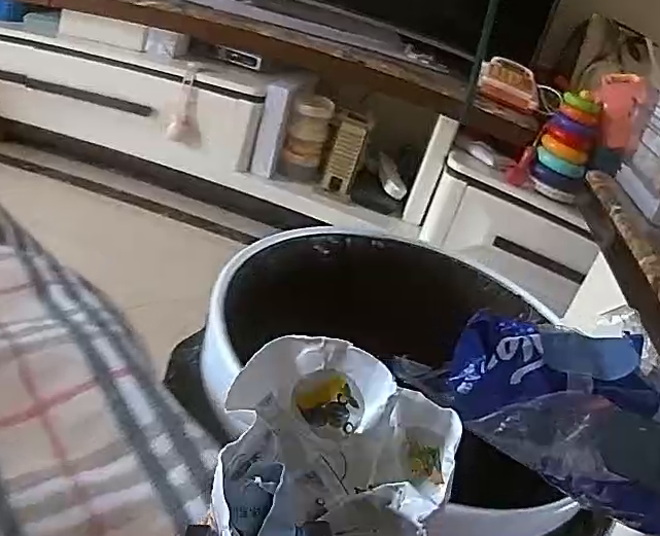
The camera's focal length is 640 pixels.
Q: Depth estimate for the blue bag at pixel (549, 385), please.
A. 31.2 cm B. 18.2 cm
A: B
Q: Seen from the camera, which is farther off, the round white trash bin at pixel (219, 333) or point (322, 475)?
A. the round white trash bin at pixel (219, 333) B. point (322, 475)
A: A
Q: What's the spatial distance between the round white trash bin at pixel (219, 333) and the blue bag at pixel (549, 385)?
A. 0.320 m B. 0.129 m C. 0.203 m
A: B
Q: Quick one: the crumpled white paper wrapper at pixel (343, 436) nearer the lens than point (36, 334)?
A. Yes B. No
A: A
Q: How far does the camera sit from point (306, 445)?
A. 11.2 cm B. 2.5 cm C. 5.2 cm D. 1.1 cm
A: A
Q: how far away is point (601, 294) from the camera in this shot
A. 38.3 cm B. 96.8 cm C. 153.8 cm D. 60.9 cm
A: B
